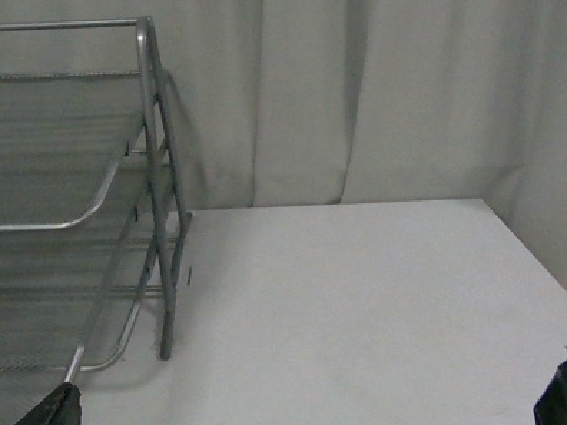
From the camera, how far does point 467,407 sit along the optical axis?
0.45m

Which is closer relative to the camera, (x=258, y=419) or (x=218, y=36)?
(x=258, y=419)

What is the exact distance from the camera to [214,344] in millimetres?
513

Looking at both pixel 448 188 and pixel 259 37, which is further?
pixel 448 188

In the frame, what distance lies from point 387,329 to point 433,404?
3.90 inches

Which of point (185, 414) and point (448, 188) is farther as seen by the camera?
point (448, 188)

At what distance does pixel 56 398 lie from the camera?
0.285ft

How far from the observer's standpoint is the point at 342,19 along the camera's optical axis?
2.132 feet

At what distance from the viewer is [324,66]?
0.67m

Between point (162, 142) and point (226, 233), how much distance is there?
0.14 metres

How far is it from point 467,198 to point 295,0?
350 millimetres

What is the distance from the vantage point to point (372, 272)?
2.050 ft

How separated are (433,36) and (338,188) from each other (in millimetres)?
212

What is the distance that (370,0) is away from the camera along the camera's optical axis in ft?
2.11

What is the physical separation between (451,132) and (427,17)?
0.473 feet

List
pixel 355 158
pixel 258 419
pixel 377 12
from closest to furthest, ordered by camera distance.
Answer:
pixel 258 419, pixel 377 12, pixel 355 158

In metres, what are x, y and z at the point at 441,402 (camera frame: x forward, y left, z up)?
(0.453, -0.126, -0.152)

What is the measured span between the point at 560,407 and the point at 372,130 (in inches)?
24.75

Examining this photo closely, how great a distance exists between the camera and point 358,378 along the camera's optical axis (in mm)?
477

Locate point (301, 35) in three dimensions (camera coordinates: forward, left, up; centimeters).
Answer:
(64.9, -1.9, 19.5)

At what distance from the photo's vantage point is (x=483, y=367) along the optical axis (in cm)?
49.3

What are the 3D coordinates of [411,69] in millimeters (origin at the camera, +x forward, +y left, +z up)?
(681, -146, 164)

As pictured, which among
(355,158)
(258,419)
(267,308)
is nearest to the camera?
(258,419)
